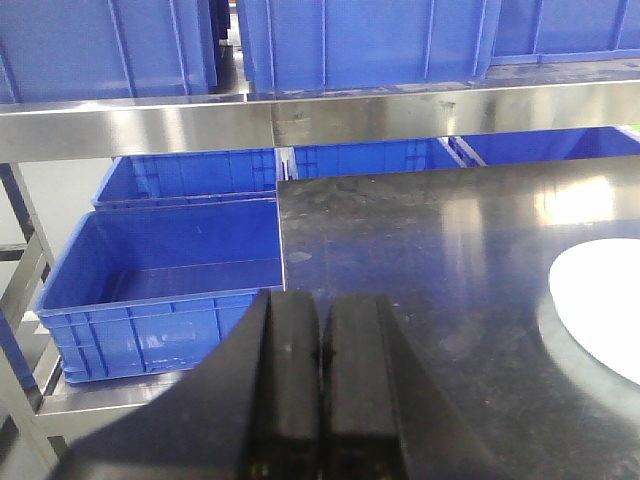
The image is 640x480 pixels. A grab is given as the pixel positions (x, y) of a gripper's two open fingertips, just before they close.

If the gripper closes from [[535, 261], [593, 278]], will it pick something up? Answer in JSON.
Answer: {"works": true}

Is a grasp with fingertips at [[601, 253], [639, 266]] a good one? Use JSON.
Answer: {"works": false, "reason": "misses"}

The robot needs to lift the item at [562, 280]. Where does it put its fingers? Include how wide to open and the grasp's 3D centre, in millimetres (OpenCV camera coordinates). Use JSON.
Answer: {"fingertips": [[536, 270], [582, 283]], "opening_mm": 36, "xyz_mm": [220, 50, 432]}

